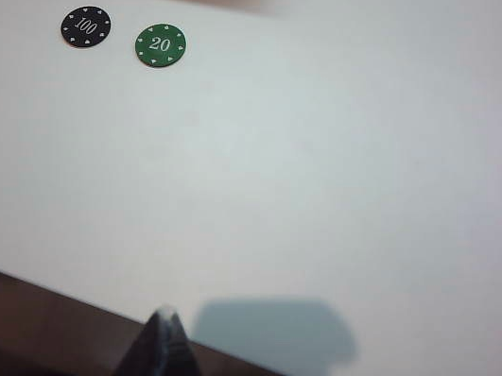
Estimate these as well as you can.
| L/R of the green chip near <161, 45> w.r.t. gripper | Left. |
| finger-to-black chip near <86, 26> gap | 0.287 m. |
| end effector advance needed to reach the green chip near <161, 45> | 0.254 m. |
